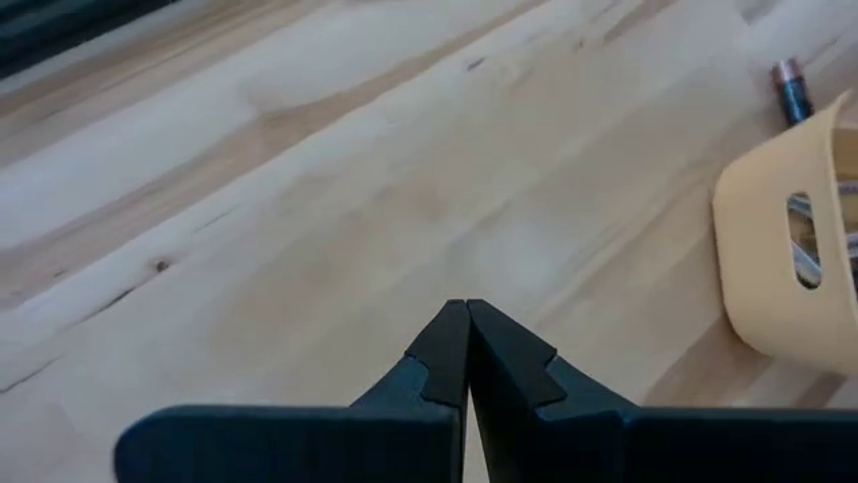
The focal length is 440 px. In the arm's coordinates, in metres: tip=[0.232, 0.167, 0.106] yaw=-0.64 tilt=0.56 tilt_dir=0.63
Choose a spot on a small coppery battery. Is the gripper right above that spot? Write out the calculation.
Small coppery battery: at (787, 75)
Spot straight below the gripper: (410, 324)
Offset right in the picture ≈ 0.266 m
Offset up in the picture ≈ 0.172 m
Picture right, in the arm's axes = (cos(yaw), sin(yaw)) = (cos(-0.64), sin(-0.64)) = (0.802, -0.597)
Picture up, in the arm's axes = (-sin(yaw), cos(yaw)) = (0.597, 0.802)
Move = offset right · picture right + offset up · picture up = 0.266 · (0.802, -0.597) + 0.172 · (0.597, 0.802) = (0.316, -0.021) m
New position = tip + move = (0.232, 0.167) + (0.316, -0.021) = (0.548, 0.146) m
Distance to move = √(0.316² + (-0.021)²) = 0.317 m
Lined up (within 0.02 m)? 0.317 ≥ 0.02, so no
